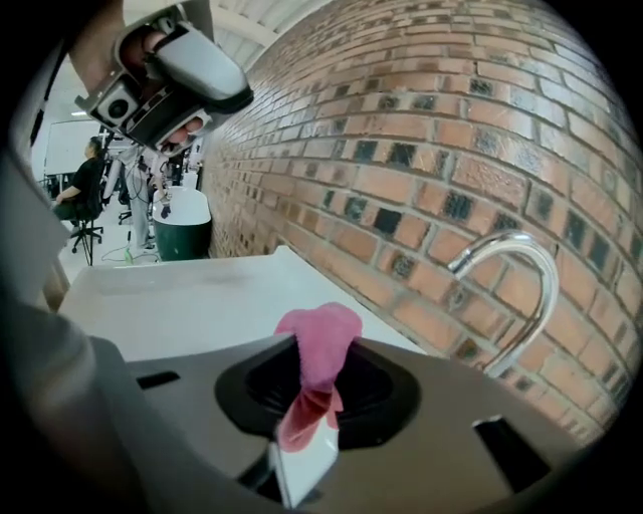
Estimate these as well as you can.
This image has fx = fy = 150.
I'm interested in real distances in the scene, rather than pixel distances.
Can you estimate how far the point at <461, 227> is from the point at <335, 271>?
=> around 9.9 inches
So which is further, the point at <279, 158> or the point at <461, 227>?
=> the point at <279, 158>
What distance is there between the point at <431, 201> and the point at <279, 158>?
=> around 19.3 inches
Looking at this photo, is the point at <431, 201> farther from the camera than the point at <335, 271>? Answer yes or no.
=> no
distance the point at <382, 248> and the point at <389, 169>
=> around 5.7 inches
quick check: the point at <324, 185> or the point at <382, 248> closer to cam?
=> the point at <382, 248>
